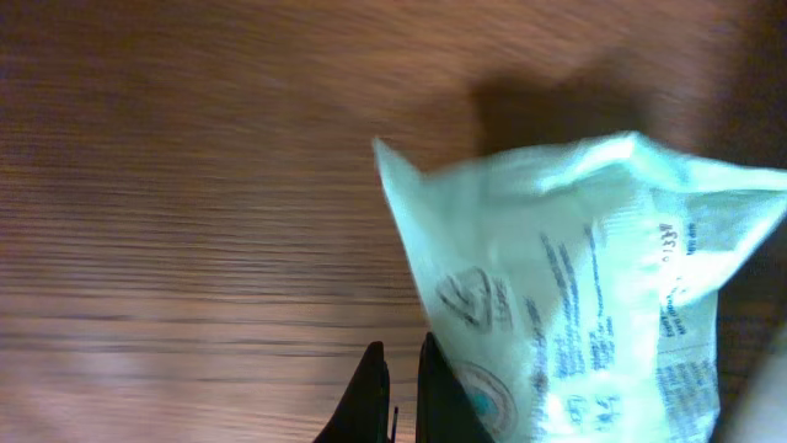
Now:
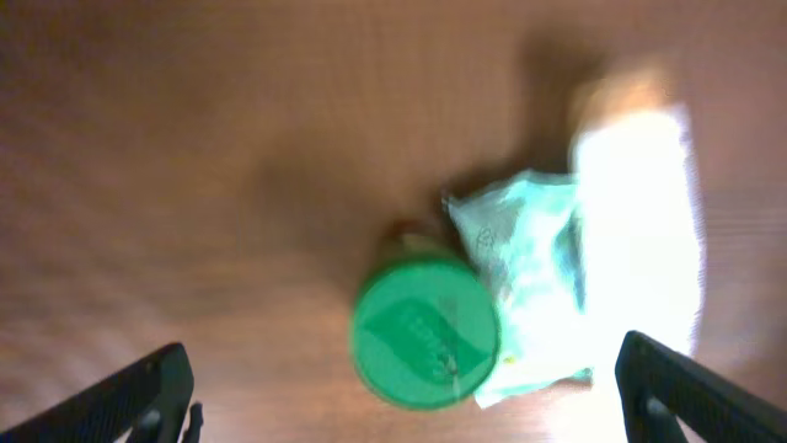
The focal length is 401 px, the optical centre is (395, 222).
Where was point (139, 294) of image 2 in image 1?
out of view
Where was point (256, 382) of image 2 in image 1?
out of view
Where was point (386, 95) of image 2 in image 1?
out of view
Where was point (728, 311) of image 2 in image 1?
out of view
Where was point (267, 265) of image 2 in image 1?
[214, 295]
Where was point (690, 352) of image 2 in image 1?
out of view
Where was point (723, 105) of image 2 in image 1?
out of view
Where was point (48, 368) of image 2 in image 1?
out of view
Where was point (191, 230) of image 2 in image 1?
[51, 203]
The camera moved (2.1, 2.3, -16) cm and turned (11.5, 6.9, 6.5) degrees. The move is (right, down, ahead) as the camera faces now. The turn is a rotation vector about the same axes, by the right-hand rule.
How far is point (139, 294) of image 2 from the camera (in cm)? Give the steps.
Match in image 1: out of view, so can't triangulate
Depth ≈ 26.2 cm
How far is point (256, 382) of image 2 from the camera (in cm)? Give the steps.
Match in image 1: out of view, so can't triangulate
Depth ≈ 27.1 cm
